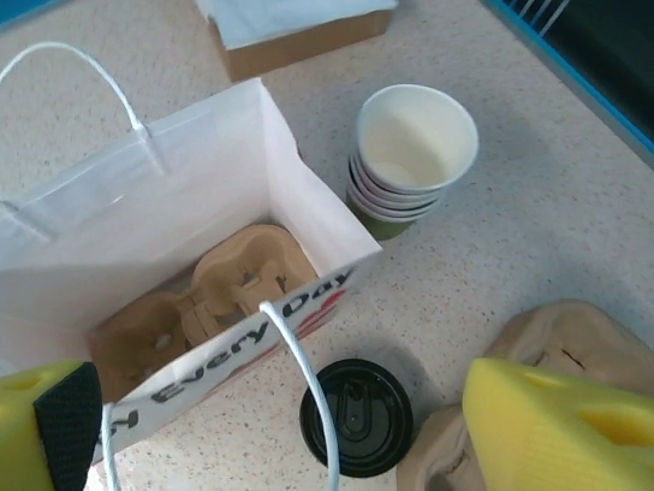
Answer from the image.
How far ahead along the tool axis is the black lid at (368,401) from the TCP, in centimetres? Close to 21.6 centimetres.
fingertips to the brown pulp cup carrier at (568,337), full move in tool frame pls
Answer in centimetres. You'd move 23.7 centimetres to the right, 18.9 centimetres down and 22.4 centimetres forward.
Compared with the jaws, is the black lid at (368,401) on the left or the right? Right, that's it.
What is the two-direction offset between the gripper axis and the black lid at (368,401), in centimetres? The sideways and vertical offset from the gripper's axis to the black lid at (368,401) is 7.9 centimetres to the right and 25.1 centimetres down.
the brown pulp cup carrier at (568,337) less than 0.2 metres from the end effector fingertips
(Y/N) N
